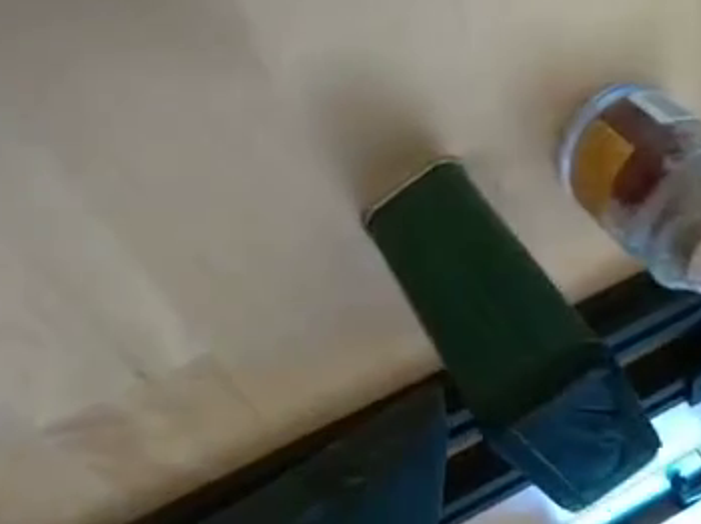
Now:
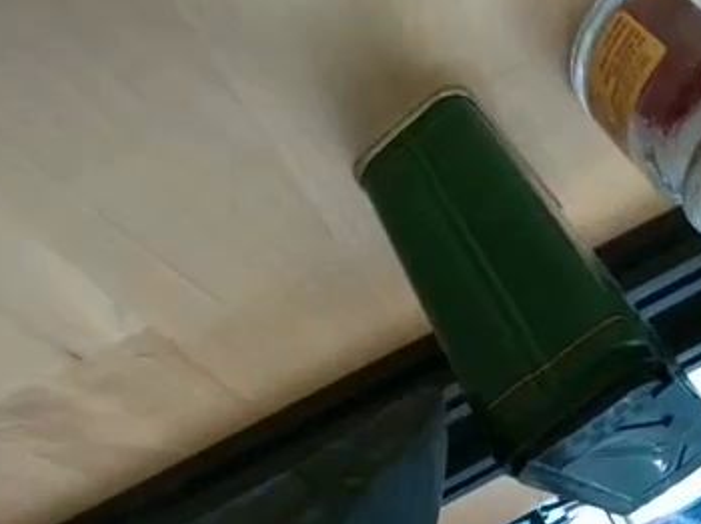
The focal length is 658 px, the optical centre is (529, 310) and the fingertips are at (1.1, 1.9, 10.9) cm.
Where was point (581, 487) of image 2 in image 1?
[547, 469]
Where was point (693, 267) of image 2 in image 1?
[651, 322]
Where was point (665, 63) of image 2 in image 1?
[633, 158]
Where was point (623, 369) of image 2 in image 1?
[583, 357]
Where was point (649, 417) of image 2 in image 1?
[601, 405]
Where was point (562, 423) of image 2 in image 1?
[536, 398]
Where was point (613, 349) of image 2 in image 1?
[576, 343]
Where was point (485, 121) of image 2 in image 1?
[475, 184]
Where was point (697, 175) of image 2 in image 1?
[657, 240]
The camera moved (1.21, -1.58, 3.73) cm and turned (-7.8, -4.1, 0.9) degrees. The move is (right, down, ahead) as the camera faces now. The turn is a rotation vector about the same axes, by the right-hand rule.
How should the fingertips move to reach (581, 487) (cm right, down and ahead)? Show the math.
Same point in image 1: (547, 469)
Lens distortion: small
With the camera's turn undone = (547, 469) rotated by (7.8, 4.1, -0.9) degrees = (595, 376)
Disparity in y = 376 − 487 = -111 px
Pixels from centre = 376 − 310 = 66 px
Depth = (focal length × move down − pixels from centre × move ahead) / disparity = (658 × (-1.58) − 66 × 3.73) / (-111) = (-1039.64 − 246.18) / (-111) = -1285.82 / (-111) = 11.6 cm
Right of the camera = (x − centre x) × depth / focal length = (581 − 529) × 11.6 / 658 = 0.9 cm
Down from the camera = (y − centre y) × depth / focal length = (487 − 310) × 11.6 / 658 = 3.1 cm
From the fingertips = (right, down, depth) − fingertips = (0.9, 3.1, 11.6) − (1.1, 1.9, 10.9) = (-0.2, 1.2, 0.7) cm
Is that point where the fingertips would close? maybe
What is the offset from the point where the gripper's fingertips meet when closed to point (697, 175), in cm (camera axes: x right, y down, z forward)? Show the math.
Same point in image 1: (657, 240)
Lens distortion: small
With the camera's turn undone = (657, 240) rotated by (7.8, 4.1, -0.9) degrees = (709, 143)
Disparity in y = 143 − 175 = -32 px
Pixels from centre = 143 − 310 = -167 px
Depth = (focal length × move down − pixels from centre × move ahead) / disparity = (658 × (-1.58) − (-167) × 3.73) / (-32) = (-1039.64 − (-622.91)) / (-32) = -416.73 / (-32) = 13.0 cm
Right of the camera = (x − centre x) × depth / focal length = (697 − 529) × 13.0 / 658 = 3.3 cm
Down from the camera = (y − centre y) × depth / focal length = (175 − 310) × 13.0 / 658 = -2.7 cm
From the fingertips = (right, down, depth) − fingertips = (3.3, -2.7, 13.0) − (1.1, 1.9, 10.9) = (2.2, -4.6, 2.1) cm
Is that point where the fingertips would close? no
